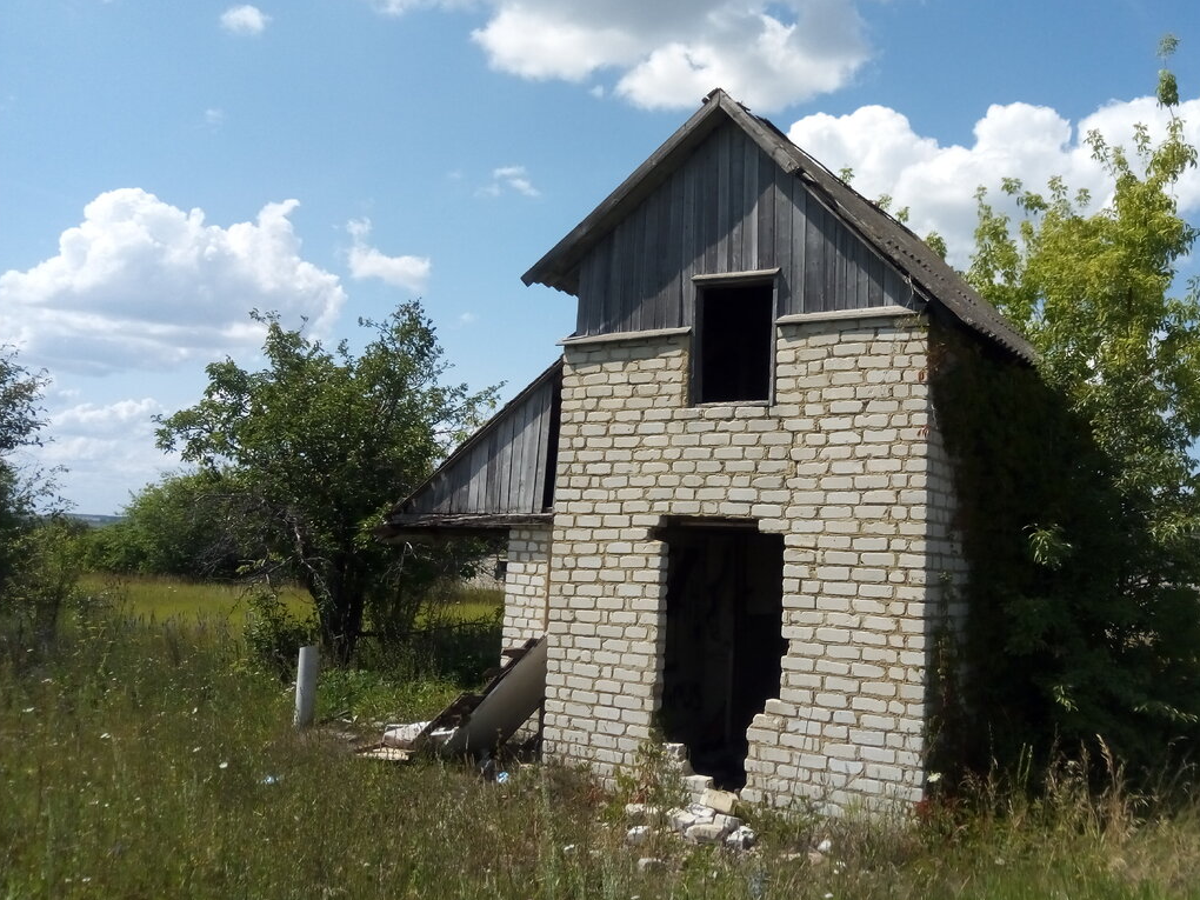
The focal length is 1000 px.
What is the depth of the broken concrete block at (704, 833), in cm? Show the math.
Edges: (684, 833), (729, 831)
Physical span ≈ 35.4 cm
Apparent span = √((729 − 684)² + (833 − 831)²) = 45 px
Distance from the camera = focal length × physical span / apparent span = 1000 × 35.4 / 45 = 786.7 cm
